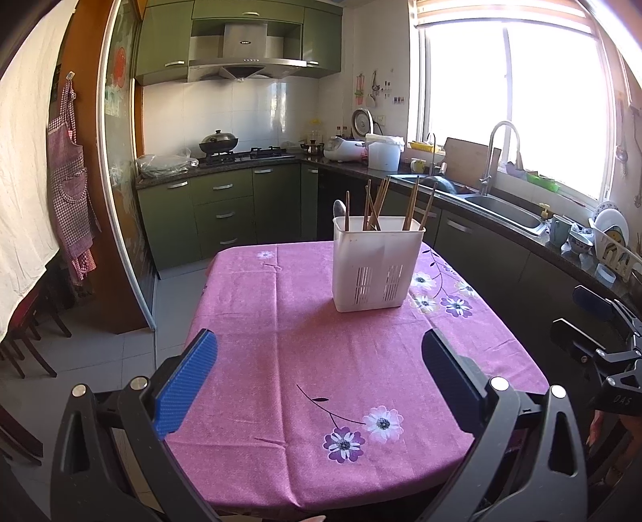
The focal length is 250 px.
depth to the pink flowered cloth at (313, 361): 13.3 in
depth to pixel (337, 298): 16.5 in
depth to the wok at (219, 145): 63.8 in
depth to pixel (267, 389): 11.5 in
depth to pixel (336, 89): 74.6 in
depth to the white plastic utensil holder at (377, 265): 15.2 in
